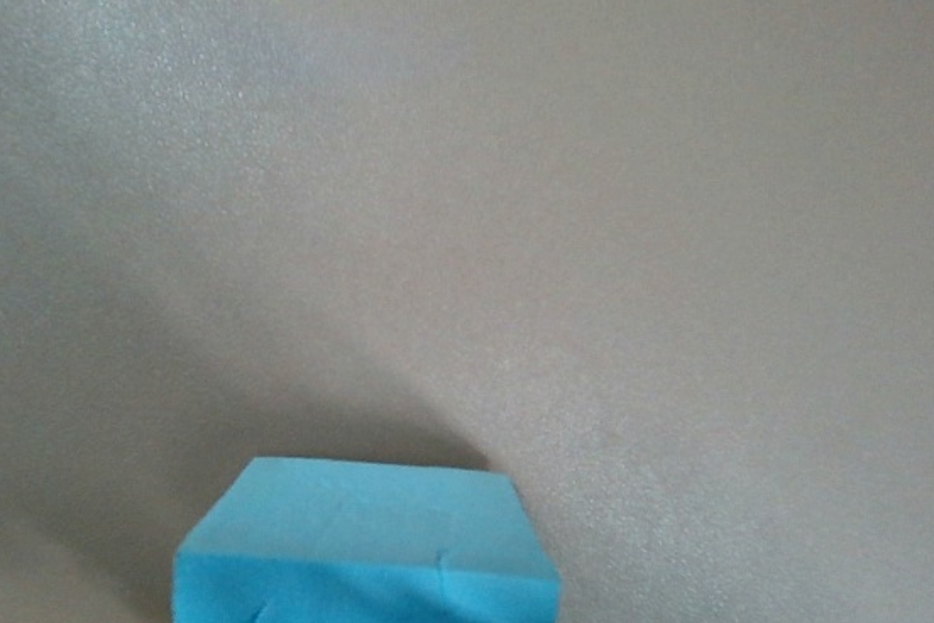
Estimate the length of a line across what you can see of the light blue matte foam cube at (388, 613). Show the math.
Actual span ~ 6.1 cm
Edge pixels: (175, 613), (555, 613)
Apparent span = 555 - 175 = 380 px
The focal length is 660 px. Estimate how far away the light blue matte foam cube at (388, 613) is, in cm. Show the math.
Depth = focal length * actual span / apparent span = 660 * 6.1 / 380 = 10.6 cm
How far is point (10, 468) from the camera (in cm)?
15.8
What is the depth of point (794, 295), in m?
0.168
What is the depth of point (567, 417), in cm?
16.7
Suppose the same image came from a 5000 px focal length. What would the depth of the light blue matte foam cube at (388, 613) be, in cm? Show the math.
Depth = focal length * actual span / apparent span = 5000 * 6.1 / 380 = 80.3 cm
